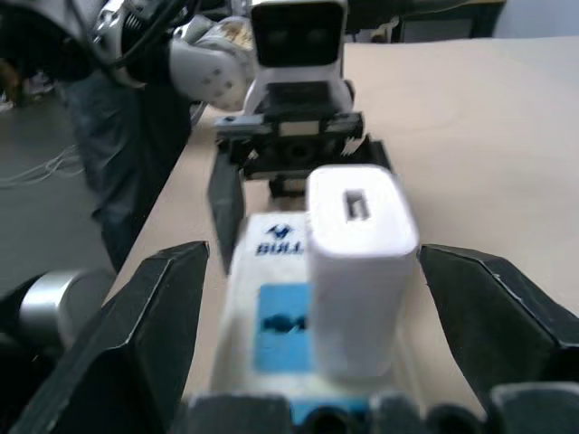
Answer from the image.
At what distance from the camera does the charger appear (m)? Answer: 0.079 m
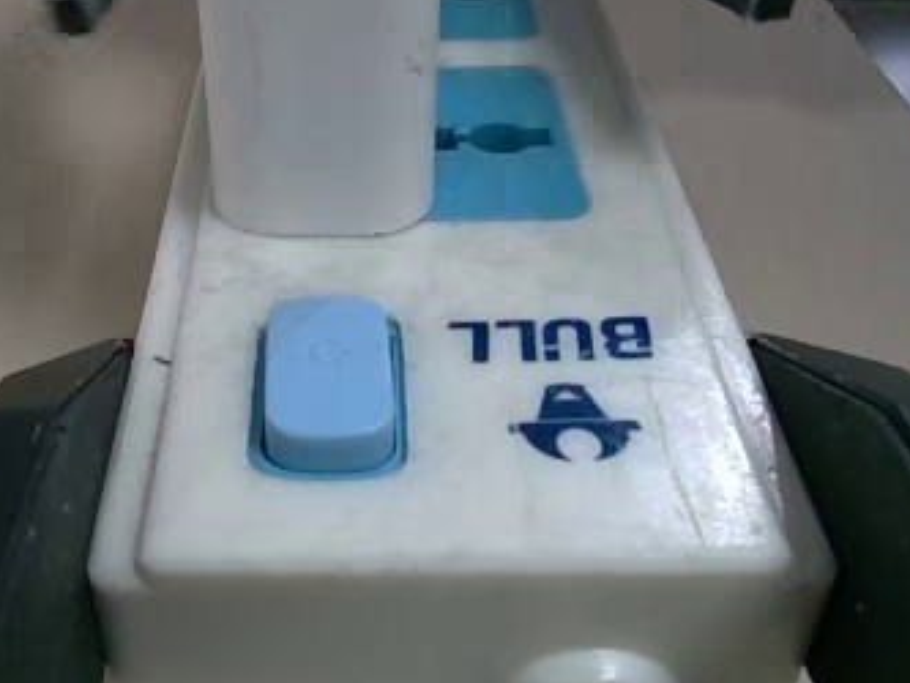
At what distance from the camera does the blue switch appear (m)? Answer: 0.089 m
